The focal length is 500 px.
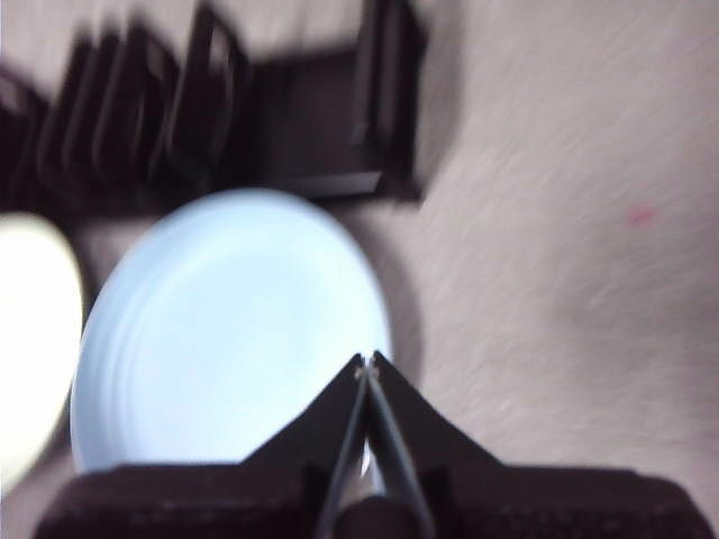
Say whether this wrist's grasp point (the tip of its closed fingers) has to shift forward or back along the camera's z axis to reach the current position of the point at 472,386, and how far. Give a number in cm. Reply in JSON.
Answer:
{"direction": "forward", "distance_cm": 11.1}

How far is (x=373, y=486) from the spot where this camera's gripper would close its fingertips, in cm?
11.0

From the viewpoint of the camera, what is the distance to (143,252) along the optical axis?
12.52 inches

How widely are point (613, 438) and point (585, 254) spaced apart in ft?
0.28

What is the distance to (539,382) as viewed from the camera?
9.24 inches

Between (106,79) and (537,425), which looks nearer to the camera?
(537,425)

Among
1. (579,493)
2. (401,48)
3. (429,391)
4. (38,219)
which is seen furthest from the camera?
(38,219)

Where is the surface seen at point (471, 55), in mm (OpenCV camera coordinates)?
(61, -126, 301)

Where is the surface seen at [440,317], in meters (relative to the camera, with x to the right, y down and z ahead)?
(0.037, 0.026, 0.262)

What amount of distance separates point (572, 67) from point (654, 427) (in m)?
0.19

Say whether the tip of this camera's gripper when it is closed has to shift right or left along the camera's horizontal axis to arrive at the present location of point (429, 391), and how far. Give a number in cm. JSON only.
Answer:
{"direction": "right", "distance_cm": 3.1}

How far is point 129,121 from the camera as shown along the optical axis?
11.92 inches

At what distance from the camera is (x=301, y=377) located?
0.900 ft

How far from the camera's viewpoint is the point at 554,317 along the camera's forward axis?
241 mm

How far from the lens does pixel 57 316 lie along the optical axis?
0.37 metres

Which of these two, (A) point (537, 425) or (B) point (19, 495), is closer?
(A) point (537, 425)

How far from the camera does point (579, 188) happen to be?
0.25m

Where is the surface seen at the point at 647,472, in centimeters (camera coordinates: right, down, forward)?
(11.6, 8.5, 21.1)

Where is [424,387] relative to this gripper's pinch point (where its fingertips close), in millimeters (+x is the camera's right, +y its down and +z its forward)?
(28, 34, 120)

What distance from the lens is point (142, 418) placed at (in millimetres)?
306

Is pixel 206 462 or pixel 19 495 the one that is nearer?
pixel 206 462

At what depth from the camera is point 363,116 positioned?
0.22 m

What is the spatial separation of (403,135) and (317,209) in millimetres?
73

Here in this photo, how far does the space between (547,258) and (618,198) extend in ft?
0.14

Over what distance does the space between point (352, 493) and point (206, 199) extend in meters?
0.24

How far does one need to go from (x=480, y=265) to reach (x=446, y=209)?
38mm

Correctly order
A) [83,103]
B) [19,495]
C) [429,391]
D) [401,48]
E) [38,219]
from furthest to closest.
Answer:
1. [38,219]
2. [19,495]
3. [83,103]
4. [401,48]
5. [429,391]
